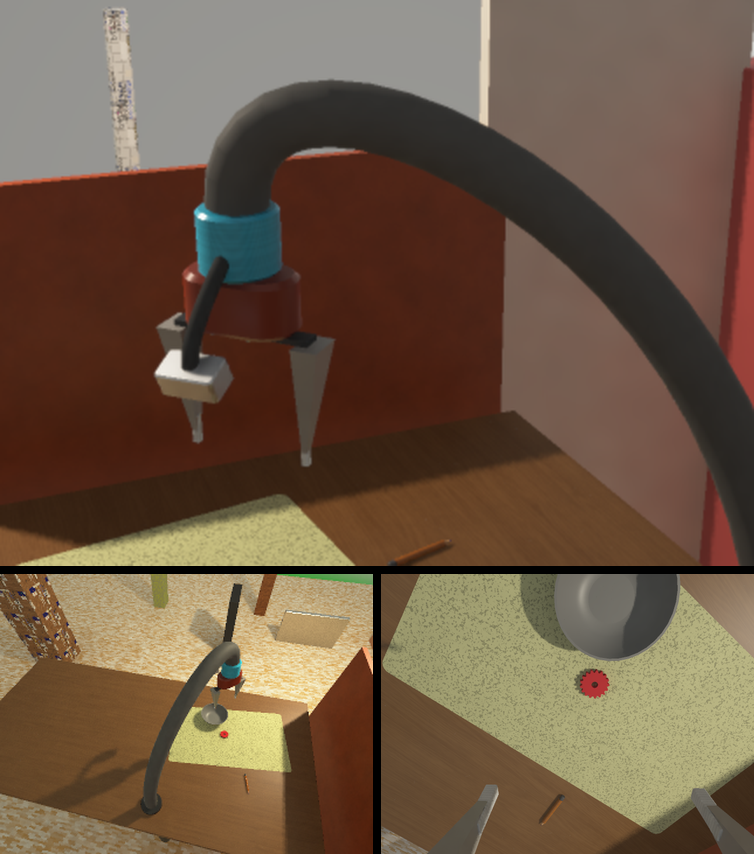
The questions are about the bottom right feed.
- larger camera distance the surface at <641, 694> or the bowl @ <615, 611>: surface at <641, 694>
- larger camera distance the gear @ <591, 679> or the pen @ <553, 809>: pen
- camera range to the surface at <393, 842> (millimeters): 1824
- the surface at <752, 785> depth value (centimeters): 45.1
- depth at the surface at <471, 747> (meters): 0.423
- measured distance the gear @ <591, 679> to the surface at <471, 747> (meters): 0.240
